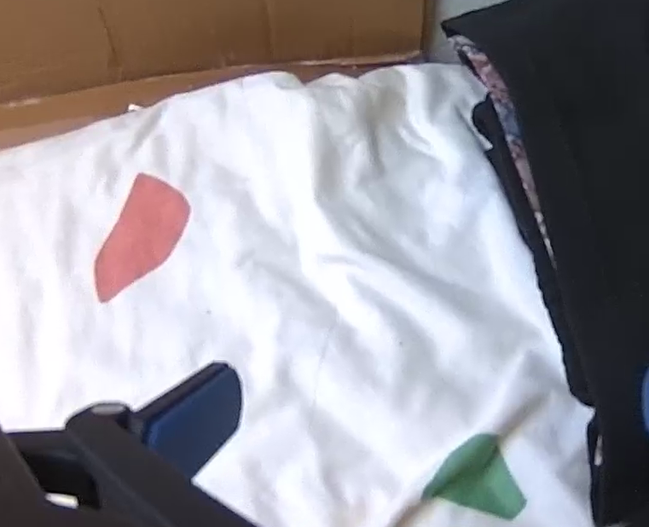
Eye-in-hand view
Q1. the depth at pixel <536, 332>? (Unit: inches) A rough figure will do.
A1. Approximately 12 in.

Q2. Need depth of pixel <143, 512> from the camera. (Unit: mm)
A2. It's 76 mm away.

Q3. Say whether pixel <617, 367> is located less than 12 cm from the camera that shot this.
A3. no

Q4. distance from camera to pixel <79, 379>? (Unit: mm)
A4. It's about 305 mm away.

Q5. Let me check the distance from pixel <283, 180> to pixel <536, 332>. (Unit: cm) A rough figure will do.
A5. Around 16 cm, point to point.

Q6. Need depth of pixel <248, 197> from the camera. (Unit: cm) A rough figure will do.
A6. Pixel <248, 197> sits about 35 cm away.

